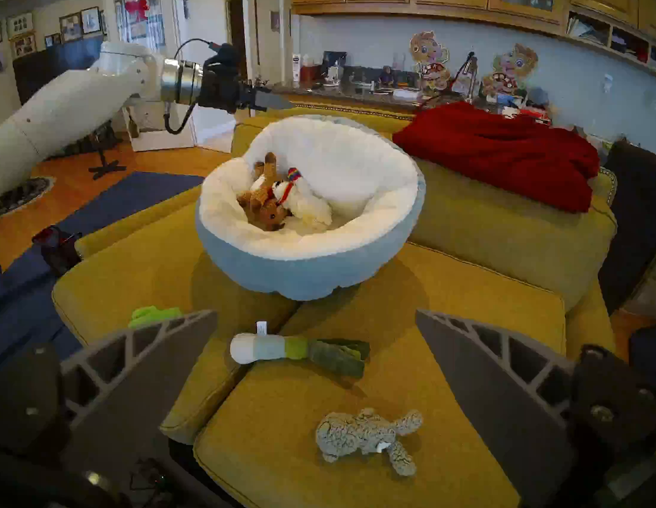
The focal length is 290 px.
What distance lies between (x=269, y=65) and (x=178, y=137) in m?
1.862

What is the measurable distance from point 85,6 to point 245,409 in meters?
5.307

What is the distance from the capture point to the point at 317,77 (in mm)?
2136

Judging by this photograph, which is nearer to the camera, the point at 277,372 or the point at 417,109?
the point at 277,372

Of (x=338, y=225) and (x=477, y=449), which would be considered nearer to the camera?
(x=477, y=449)

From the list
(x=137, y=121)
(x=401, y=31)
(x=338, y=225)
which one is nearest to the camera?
(x=338, y=225)

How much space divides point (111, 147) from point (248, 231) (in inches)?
168.44

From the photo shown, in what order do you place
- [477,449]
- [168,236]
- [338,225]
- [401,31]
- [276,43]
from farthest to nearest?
1. [276,43]
2. [401,31]
3. [168,236]
4. [338,225]
5. [477,449]

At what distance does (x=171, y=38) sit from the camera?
2.680 metres

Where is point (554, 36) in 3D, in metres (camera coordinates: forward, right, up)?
(1.291, 1.321, 1.226)

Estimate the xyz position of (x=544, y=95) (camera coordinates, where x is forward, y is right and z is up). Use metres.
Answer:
(1.522, 1.334, 0.952)

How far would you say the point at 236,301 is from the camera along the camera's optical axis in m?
0.626

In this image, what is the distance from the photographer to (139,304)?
59.5 cm

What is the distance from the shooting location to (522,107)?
1569 millimetres

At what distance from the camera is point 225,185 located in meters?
0.660

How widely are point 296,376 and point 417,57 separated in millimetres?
2183

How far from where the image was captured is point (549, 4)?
3.702ft

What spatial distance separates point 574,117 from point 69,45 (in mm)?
5247

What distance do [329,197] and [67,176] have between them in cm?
371.9

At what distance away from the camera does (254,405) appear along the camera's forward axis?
0.472m

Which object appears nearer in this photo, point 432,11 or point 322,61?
point 432,11

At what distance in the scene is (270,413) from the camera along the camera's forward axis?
0.459m

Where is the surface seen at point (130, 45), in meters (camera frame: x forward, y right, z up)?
(0.362, -0.306, 0.320)
